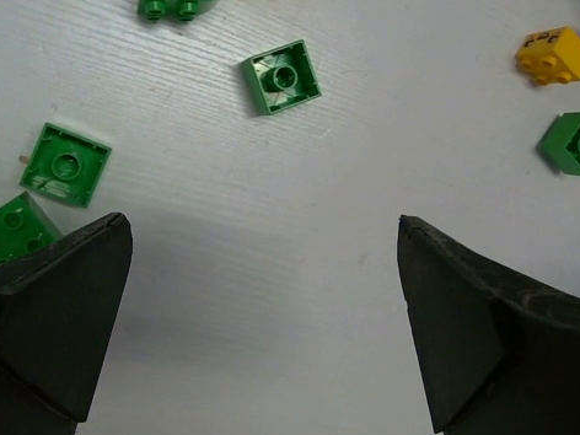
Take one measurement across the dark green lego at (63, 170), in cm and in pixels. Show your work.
Actual size ≈ 3.2 cm
Edge pixels: (53, 197), (78, 135)
Size in the image = √((78 − 53)² + (197 − 135)²) = 67 px
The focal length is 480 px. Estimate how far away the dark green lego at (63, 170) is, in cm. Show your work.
Depth = focal length × actual size ÷ size in the image = 480 × 3.2 ÷ 67 = 22.9 cm
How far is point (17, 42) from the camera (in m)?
0.234
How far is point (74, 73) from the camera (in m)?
0.243
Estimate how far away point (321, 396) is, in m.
0.305
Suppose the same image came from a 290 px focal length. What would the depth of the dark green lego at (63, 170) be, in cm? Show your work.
Depth = focal length × actual size ÷ size in the image = 290 × 3.2 ÷ 67 = 13.9 cm
